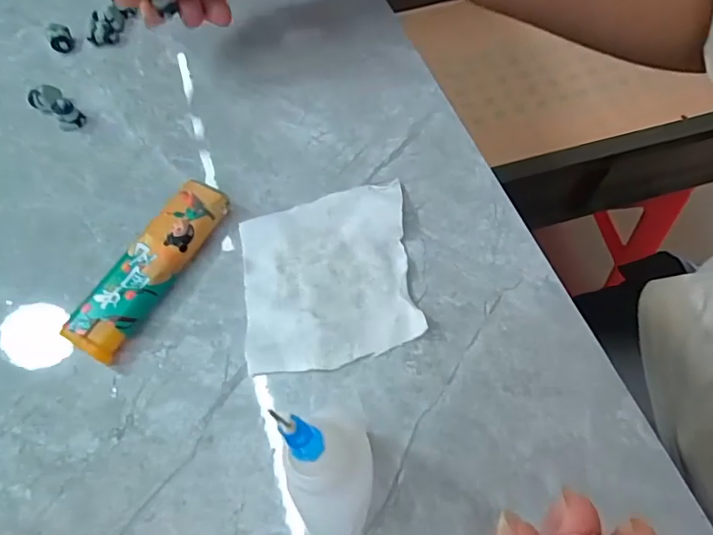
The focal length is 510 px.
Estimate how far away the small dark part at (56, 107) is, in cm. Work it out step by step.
Edges: (32, 88), (83, 126)
True size ≈ 3.0 cm
Size in pixels = √((83 - 32)² + (126 - 88)²) = 64 px
Distance from the camera = focal length × true size / size in pixels = 510 × 3.0 / 64 = 23.9 cm
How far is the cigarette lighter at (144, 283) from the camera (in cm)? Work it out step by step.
Edges: (210, 186), (82, 351)
True size ≈ 8.1 cm
Size in pixels = √((210 - 82)² + (351 - 186)²) = 209 px
Distance from the camera = focal length × true size / size in pixels = 510 × 8.1 / 209 = 19.8 cm
